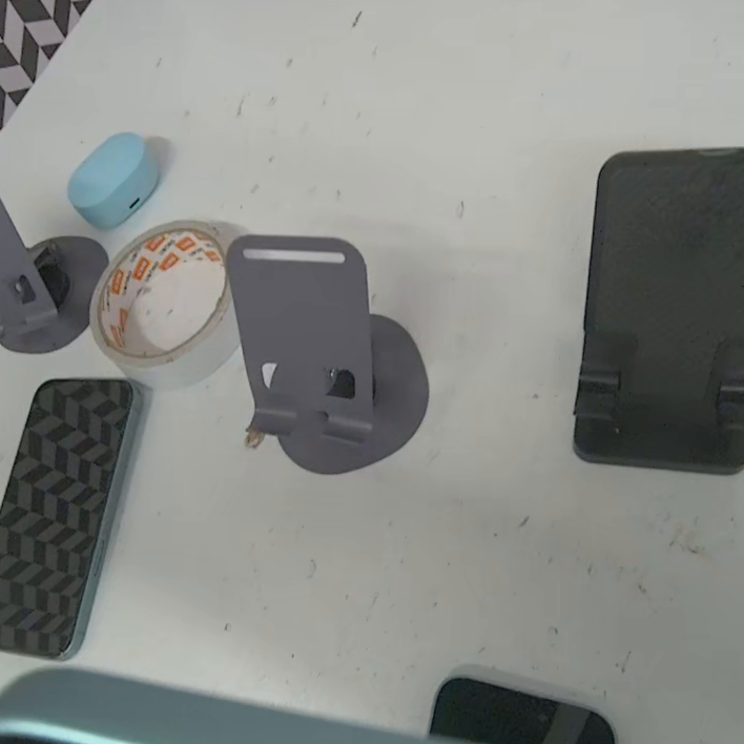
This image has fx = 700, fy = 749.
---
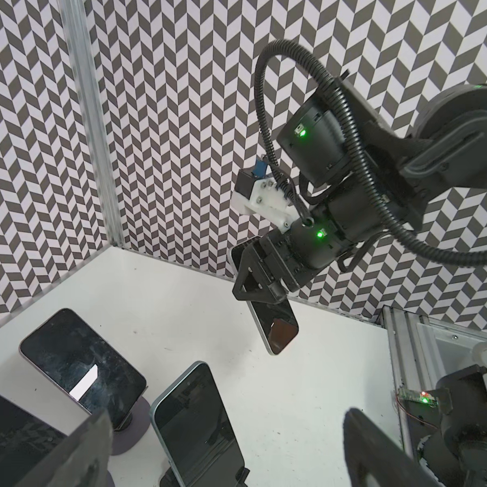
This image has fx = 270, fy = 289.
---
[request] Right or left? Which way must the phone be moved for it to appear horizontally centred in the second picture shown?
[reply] right
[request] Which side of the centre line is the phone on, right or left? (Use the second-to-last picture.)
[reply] left
